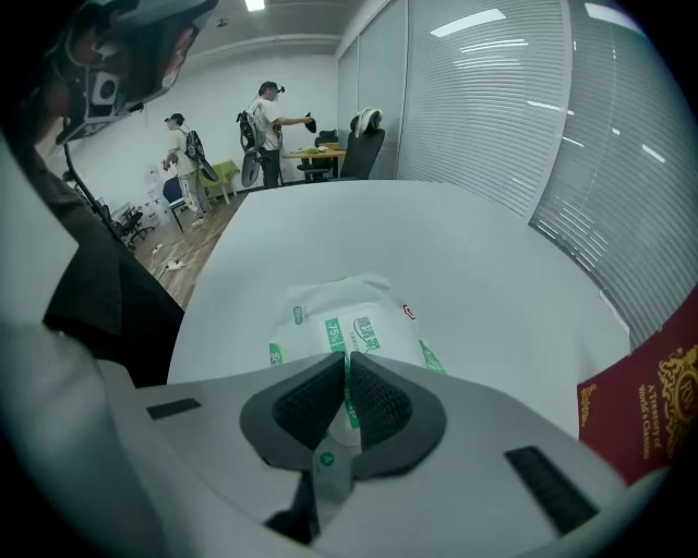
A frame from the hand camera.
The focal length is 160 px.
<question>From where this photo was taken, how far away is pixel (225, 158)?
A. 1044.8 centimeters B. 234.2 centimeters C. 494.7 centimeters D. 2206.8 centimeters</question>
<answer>B</answer>
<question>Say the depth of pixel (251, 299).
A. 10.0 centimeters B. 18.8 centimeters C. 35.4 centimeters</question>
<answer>B</answer>
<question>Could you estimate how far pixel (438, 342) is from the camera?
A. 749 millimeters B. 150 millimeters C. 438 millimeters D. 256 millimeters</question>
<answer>B</answer>
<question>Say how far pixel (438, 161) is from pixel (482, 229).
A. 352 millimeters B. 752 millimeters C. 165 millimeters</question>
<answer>B</answer>
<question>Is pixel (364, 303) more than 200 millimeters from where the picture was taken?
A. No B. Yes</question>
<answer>A</answer>
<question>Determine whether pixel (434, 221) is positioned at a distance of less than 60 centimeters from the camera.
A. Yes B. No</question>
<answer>A</answer>
